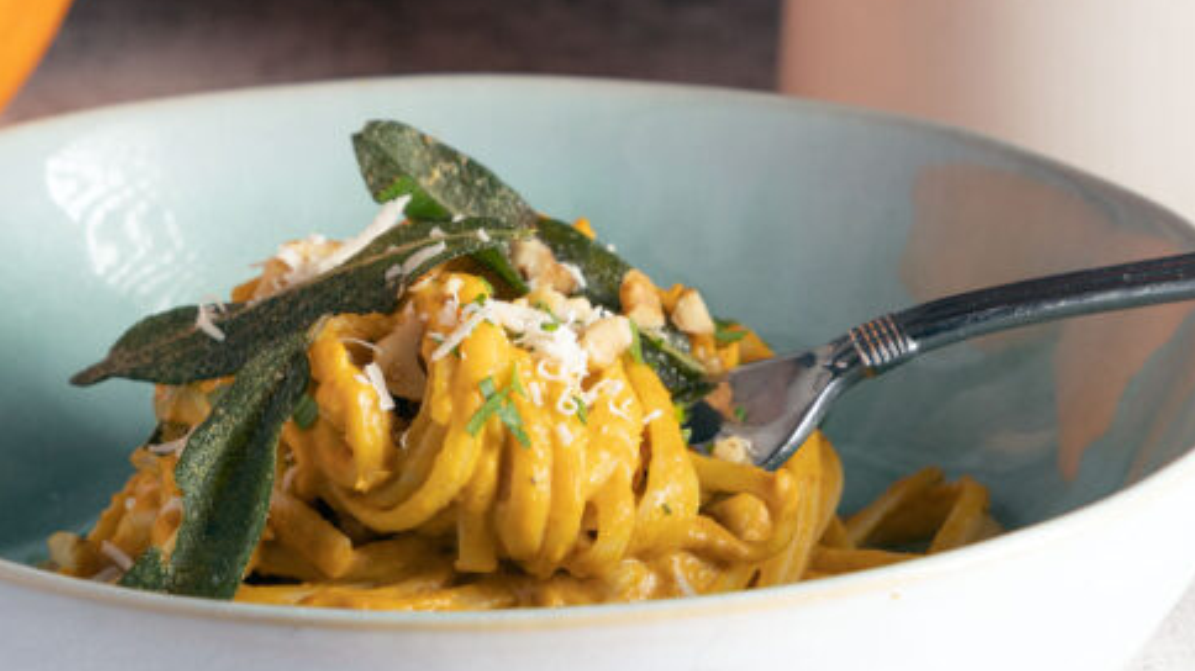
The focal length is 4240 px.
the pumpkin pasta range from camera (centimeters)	65
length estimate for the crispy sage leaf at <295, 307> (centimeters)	8
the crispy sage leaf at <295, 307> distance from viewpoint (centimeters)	69
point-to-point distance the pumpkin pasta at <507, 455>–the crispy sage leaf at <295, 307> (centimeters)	6
